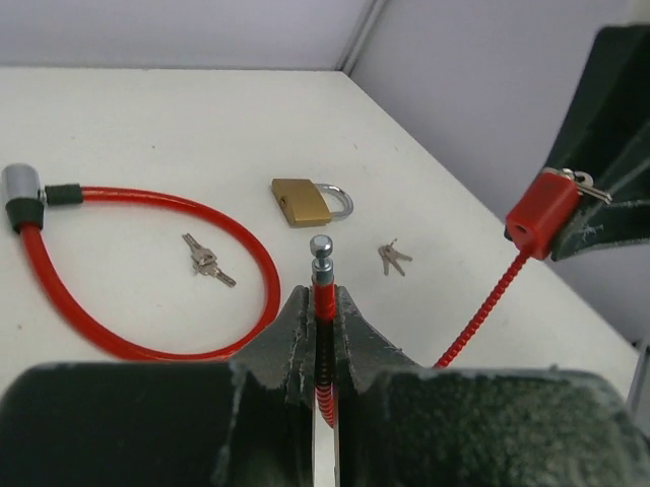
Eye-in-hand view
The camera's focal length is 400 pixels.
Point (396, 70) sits 0.758 m from the camera.
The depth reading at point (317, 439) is 0.095 m.
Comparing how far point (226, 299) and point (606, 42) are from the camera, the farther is point (226, 299).
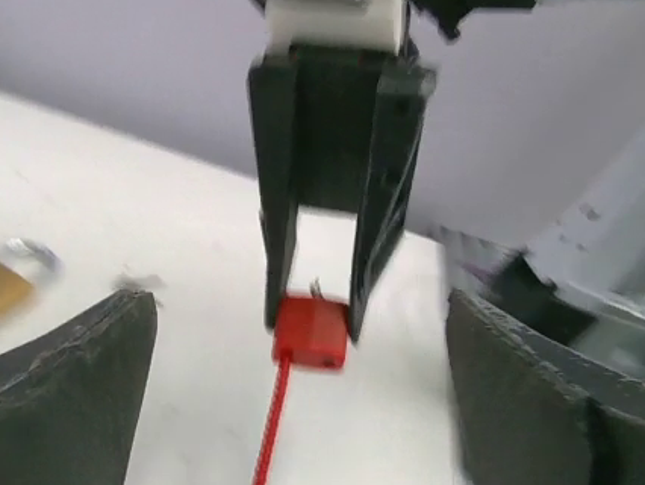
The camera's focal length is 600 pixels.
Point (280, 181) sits 0.275 m from the camera.
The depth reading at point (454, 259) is 0.780 m.
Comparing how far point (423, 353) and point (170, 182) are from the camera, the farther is point (170, 182).
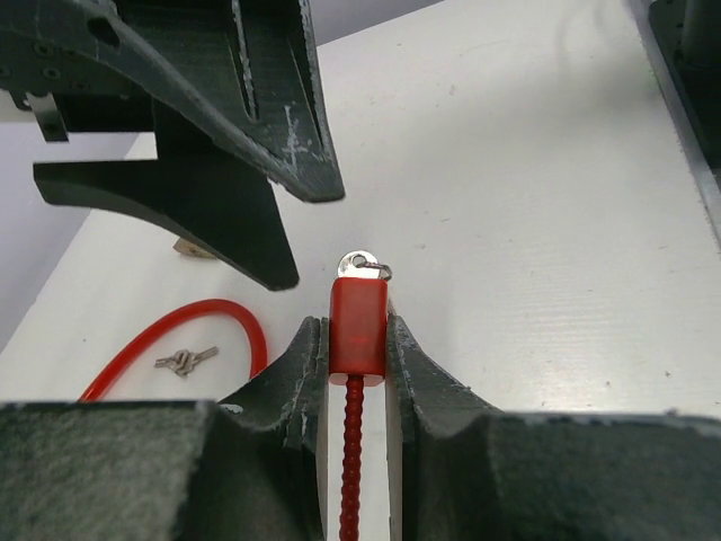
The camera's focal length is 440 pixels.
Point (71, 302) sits 0.518 m from the camera.
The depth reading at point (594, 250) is 0.289 m.
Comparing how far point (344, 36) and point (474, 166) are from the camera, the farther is point (344, 36).
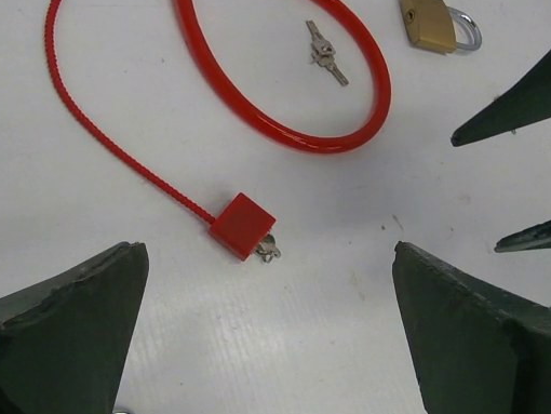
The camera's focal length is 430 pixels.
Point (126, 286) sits 0.131 m from the camera.
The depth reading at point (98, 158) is 0.264 m.
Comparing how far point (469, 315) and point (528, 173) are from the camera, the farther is point (528, 173).
